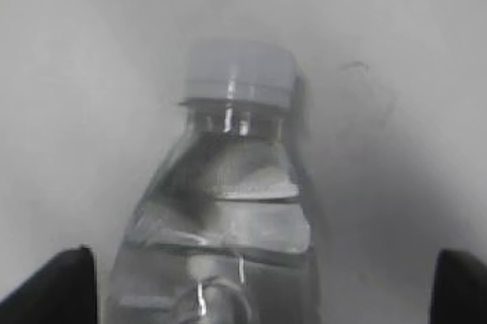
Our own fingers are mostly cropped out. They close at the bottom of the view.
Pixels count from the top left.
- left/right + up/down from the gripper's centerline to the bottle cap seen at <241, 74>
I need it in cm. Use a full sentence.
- To point right at the bottle cap seen at <241, 74>, I need to shift 0.5 cm to the left and 1.4 cm up.
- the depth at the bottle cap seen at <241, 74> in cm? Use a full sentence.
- Seen from the camera, the bottle cap seen at <241, 74> lies at a depth of 20.4 cm.
